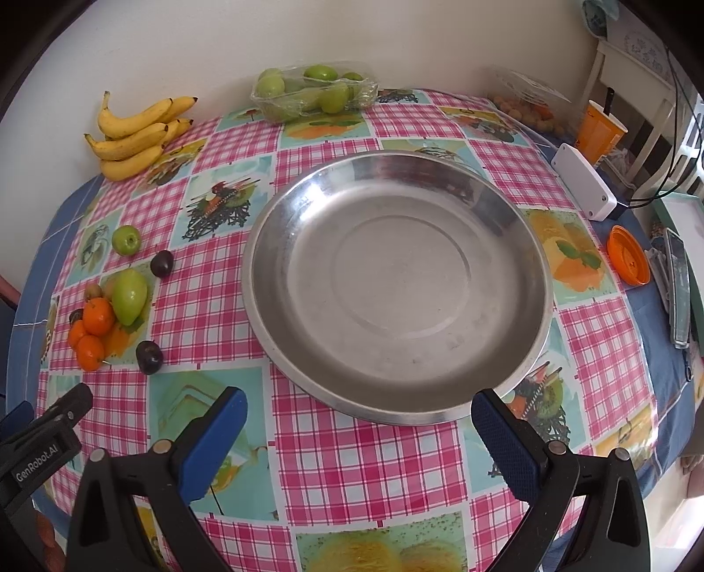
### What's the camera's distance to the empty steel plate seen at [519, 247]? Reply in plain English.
The empty steel plate seen at [519, 247] lies at roughly 19.8 centimetres from the camera.

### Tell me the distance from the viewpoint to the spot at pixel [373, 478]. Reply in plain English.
From the lens, the spot at pixel [373, 478] is about 15.2 centimetres away.

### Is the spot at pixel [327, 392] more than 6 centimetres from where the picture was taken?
Yes.

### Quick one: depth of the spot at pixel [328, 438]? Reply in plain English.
The z-distance from the camera to the spot at pixel [328, 438] is 16.4 centimetres.

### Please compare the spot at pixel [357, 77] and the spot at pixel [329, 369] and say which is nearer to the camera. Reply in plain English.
Depth-wise, of the spot at pixel [357, 77] and the spot at pixel [329, 369], the nearer is the spot at pixel [329, 369].

